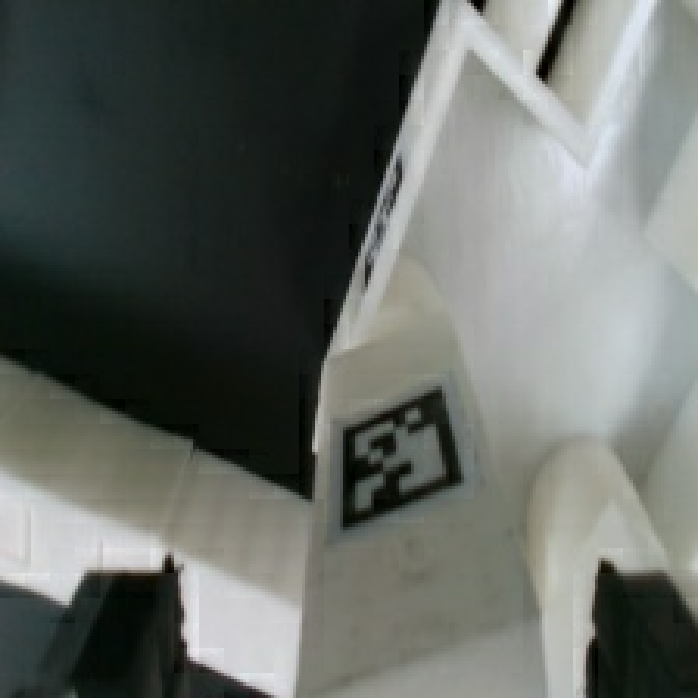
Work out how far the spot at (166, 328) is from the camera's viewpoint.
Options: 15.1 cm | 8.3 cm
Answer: 15.1 cm
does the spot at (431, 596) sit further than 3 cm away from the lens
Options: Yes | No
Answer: Yes
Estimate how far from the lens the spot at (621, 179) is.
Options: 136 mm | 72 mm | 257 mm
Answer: 136 mm
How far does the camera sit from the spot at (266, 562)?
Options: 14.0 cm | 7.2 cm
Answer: 14.0 cm
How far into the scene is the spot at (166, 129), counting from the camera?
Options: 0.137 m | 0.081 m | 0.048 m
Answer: 0.137 m
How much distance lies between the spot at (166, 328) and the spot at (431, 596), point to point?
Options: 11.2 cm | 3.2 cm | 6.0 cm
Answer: 11.2 cm
